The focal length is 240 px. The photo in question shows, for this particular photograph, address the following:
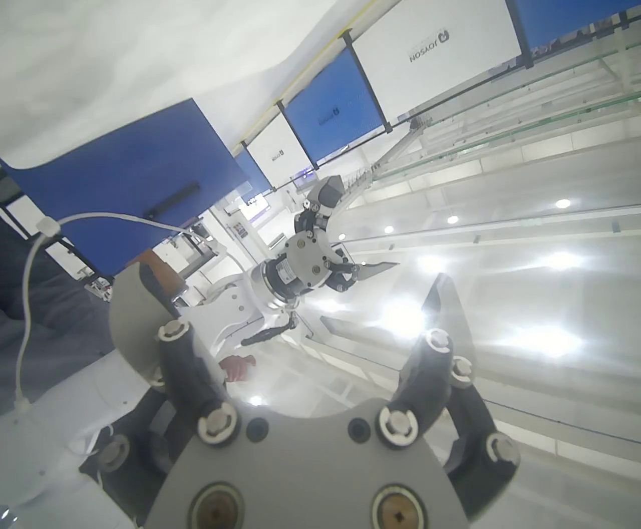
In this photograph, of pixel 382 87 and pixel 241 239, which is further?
pixel 241 239

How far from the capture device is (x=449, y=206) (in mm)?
5027

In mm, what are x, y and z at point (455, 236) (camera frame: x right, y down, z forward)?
(2802, -548, 4582)

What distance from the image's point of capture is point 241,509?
45 mm

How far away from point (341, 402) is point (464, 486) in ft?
20.59

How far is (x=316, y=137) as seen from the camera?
3.63m

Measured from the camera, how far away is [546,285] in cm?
353.8

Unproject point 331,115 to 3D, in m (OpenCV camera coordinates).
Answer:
(0.278, -2.059, 3.279)

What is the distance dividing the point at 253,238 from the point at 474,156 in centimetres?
563.5

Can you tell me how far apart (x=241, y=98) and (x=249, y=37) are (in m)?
2.89

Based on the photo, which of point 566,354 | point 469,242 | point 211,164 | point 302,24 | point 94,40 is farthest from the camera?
point 469,242

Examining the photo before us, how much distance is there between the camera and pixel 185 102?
0.54m

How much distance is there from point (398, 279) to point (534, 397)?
3.05 meters

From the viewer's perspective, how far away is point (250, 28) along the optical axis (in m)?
0.37

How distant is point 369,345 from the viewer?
5.83 m

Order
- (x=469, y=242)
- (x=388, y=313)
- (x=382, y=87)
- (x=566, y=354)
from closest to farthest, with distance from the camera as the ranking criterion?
1. (x=382, y=87)
2. (x=566, y=354)
3. (x=469, y=242)
4. (x=388, y=313)

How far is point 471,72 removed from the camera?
7.178 ft

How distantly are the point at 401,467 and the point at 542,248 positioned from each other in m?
5.07

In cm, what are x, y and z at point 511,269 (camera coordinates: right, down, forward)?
(336.8, 8.9, 390.0)

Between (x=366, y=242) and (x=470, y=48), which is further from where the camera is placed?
(x=366, y=242)

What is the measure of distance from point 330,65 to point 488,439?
379.0 cm

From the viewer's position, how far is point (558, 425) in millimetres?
3048

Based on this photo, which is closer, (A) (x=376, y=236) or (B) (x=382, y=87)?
(B) (x=382, y=87)
